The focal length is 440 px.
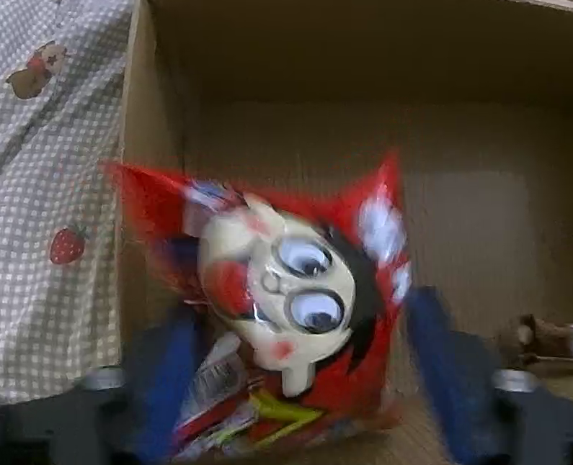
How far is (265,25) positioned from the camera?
6.94 inches

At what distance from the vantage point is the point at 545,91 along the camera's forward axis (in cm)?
23.9

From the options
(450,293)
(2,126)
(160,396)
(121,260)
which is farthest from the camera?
(2,126)

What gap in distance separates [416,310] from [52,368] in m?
0.205

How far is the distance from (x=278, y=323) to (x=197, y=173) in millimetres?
176

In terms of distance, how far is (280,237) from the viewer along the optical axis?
0.087m

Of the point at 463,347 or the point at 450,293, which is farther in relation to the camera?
the point at 450,293

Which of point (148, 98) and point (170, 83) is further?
point (170, 83)

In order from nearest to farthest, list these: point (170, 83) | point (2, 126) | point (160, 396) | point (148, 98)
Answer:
point (160, 396)
point (148, 98)
point (170, 83)
point (2, 126)

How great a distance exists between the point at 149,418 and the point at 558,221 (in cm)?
26.8

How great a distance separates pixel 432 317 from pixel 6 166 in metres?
0.288

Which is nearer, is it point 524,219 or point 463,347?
point 463,347

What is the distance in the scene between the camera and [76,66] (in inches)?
11.43

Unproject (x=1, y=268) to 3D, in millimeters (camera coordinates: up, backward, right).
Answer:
(-26, -228, -172)

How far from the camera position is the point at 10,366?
0.205m

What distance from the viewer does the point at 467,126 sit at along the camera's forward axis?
0.256 metres

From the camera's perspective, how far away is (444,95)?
0.811 ft

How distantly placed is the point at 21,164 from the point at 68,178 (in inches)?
1.57

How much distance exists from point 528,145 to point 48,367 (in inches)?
12.66

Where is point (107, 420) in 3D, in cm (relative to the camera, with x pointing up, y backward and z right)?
(-3.3, -6.8, -3.1)

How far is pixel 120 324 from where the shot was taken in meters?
0.127

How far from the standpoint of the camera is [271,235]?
0.286ft

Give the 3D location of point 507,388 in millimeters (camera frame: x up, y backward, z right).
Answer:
(-31, -73, 41)
